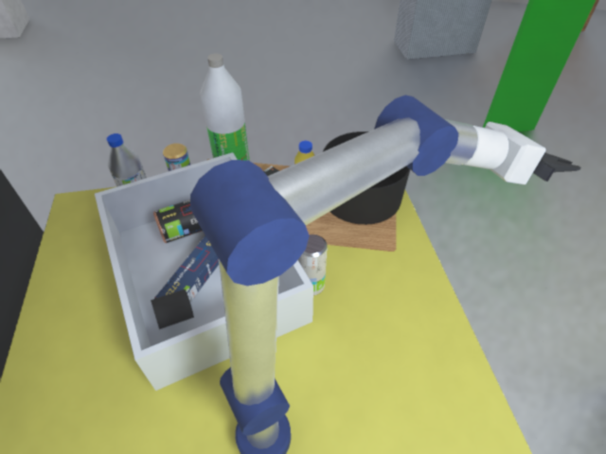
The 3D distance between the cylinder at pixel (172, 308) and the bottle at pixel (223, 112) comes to 43 centimetres.
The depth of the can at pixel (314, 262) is 78 centimetres.
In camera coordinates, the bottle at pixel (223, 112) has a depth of 93 centimetres.
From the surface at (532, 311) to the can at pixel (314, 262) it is 113 centimetres.
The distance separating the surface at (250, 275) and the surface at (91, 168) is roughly 203 centimetres.
